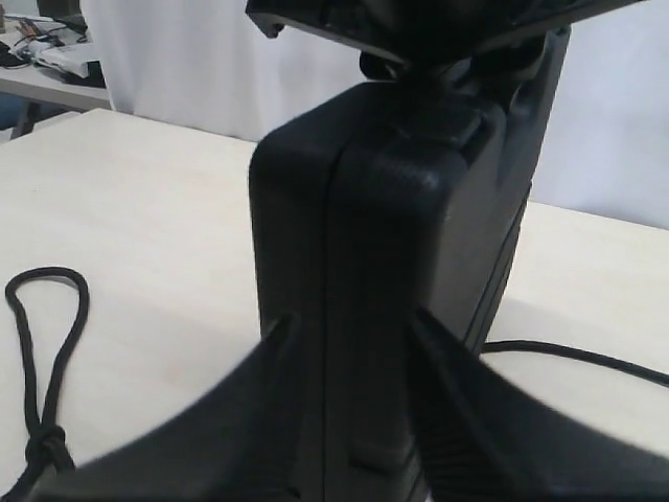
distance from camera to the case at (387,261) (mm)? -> Somewhere near 135 mm.
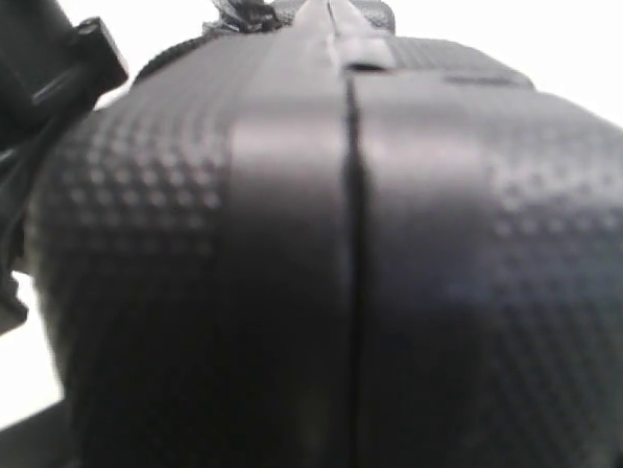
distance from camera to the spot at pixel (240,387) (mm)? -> Somewhere near 54 mm.
